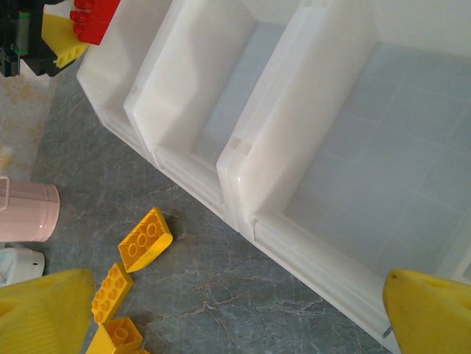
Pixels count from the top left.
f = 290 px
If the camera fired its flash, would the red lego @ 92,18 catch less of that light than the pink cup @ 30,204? no
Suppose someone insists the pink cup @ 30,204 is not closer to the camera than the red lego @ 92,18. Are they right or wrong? right
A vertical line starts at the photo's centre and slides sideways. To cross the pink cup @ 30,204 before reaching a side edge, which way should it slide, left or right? left
